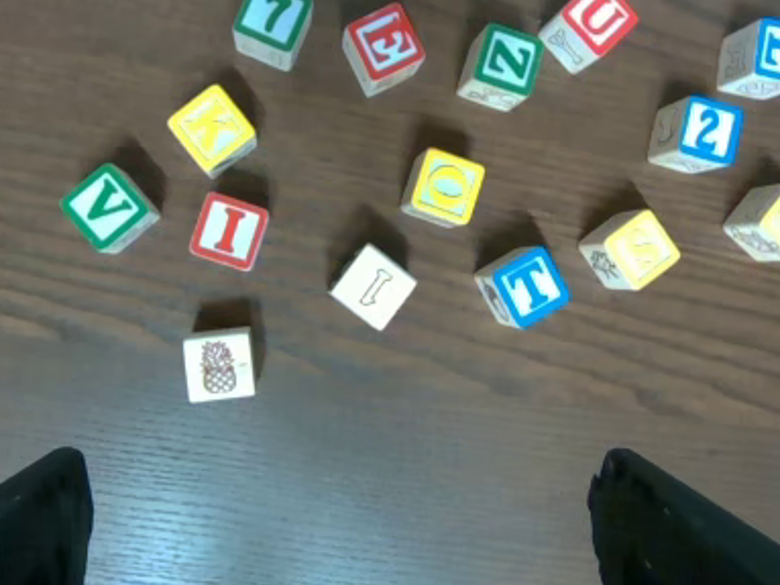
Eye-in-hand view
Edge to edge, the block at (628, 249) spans 0.039 m.
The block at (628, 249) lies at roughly 0.323 m from the camera.
